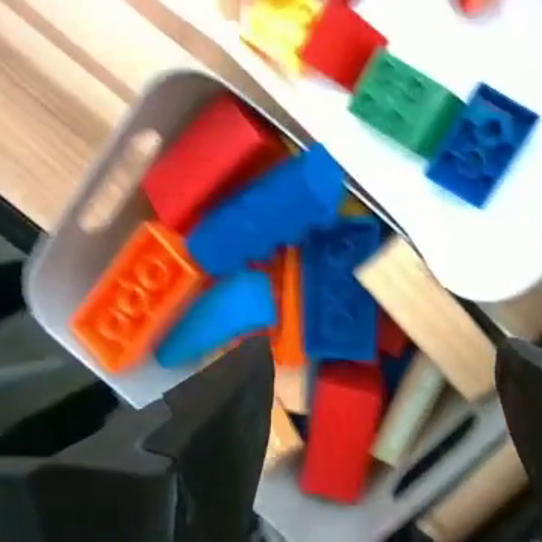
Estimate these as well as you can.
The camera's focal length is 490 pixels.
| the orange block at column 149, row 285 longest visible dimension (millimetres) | 67 |
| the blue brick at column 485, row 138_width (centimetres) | 3.3 |
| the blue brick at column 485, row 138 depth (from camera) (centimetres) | 22.9 |
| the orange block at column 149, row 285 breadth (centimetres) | 3.7 |
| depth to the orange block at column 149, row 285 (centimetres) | 21.6 |
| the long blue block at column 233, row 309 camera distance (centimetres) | 21.6 |
